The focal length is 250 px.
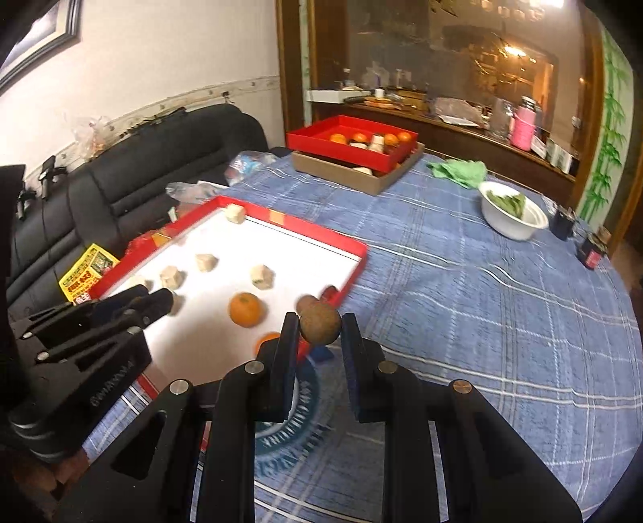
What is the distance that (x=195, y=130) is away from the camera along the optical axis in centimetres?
96.2

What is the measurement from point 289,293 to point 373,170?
30.9 cm

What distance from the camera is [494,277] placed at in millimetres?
268

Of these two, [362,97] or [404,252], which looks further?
[362,97]

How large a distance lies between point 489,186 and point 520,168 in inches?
16.78

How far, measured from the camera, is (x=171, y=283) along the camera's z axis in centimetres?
25.0

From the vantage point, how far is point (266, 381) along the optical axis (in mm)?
76

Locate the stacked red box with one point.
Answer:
(349,141)

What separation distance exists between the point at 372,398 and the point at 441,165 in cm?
55.5

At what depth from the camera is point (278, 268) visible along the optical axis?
0.29 meters

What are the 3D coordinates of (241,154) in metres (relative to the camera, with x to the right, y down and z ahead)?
(-0.321, -0.453, 0.935)

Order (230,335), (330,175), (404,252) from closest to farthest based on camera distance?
(230,335) < (404,252) < (330,175)

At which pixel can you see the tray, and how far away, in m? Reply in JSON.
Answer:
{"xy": [314, 235], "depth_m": 0.319}

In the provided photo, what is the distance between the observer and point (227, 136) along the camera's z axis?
1079 mm

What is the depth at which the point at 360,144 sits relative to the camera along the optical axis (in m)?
0.44

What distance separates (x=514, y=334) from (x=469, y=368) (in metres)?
0.08

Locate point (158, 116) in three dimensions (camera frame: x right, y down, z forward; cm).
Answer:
(-82.7, -75.3, 91.9)

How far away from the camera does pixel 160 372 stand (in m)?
0.18

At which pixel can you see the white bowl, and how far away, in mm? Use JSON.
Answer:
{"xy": [512, 219], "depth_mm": 295}

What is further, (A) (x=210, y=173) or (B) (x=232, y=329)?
(A) (x=210, y=173)
